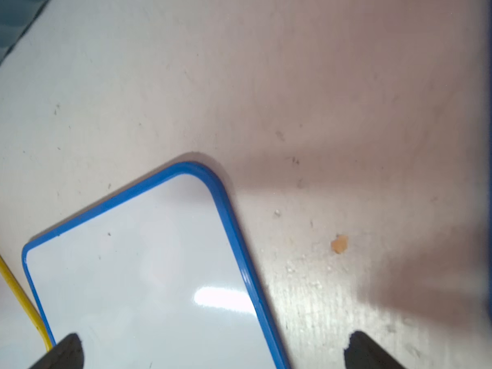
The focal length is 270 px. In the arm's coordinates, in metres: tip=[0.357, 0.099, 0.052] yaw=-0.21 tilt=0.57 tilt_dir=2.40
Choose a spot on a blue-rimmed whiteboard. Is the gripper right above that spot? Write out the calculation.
Blue-rimmed whiteboard: at (157, 279)
Where the gripper would land: (266, 286)
Gap right in the image ≈ -0.070 m
Gap up in the image ≈ -0.014 m, ignoring height (the point only appears above the landing spot because of the viewpoint)
Image right, in the arm's axes = (cos(yaw), sin(yaw)) = (cos(-0.21), sin(-0.21)) = (0.978, -0.208)
Image up, in the arm's axes = (-sin(yaw), cos(yaw)) = (0.208, 0.978)
Move = gap right × image right + gap up × image up = -0.070 × (0.978, -0.208) + (-0.014) × (0.208, 0.978) = (-0.071, 0.001) m
Target = tip + move = (0.357, 0.099) + (-0.071, 0.001) = (0.286, 0.100) m
Length of the move = √((-0.071)² + 0.001²) = 0.071 m
Lined up (within 0.02 m)? 0.071 ≥ 0.02, so no
